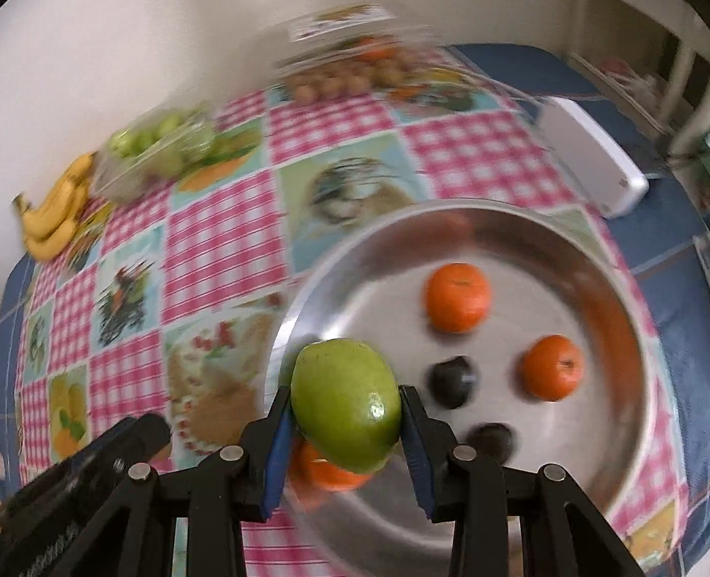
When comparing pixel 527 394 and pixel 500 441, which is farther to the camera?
pixel 527 394

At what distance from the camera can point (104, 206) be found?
0.340 meters

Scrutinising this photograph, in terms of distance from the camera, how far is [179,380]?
0.668 feet

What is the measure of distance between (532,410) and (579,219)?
15.4 cm

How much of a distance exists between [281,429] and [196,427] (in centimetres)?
14.4

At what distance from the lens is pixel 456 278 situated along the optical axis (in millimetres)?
160

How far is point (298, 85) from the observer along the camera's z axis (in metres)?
0.301

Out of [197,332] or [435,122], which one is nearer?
[197,332]

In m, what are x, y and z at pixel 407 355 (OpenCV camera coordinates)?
(0.032, 0.040, 0.181)

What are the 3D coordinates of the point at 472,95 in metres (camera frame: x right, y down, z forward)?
(0.126, -0.209, 0.269)

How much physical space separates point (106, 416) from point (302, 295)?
0.233 metres

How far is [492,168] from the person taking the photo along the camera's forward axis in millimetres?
228

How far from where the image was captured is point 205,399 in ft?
0.636

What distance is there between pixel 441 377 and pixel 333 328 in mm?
73

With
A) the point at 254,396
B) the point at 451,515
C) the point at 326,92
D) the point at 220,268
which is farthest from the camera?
the point at 326,92

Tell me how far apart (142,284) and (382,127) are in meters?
0.273

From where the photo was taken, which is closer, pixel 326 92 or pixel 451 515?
pixel 451 515

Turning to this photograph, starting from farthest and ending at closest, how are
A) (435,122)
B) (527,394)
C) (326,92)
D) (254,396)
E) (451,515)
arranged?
(326,92)
(435,122)
(254,396)
(527,394)
(451,515)

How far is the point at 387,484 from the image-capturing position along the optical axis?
15.2 centimetres

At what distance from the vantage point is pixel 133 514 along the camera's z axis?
4.2 cm

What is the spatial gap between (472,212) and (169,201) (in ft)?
0.979

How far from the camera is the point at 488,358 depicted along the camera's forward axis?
172 millimetres

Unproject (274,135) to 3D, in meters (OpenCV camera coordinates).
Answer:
(-0.083, -0.163, 0.293)
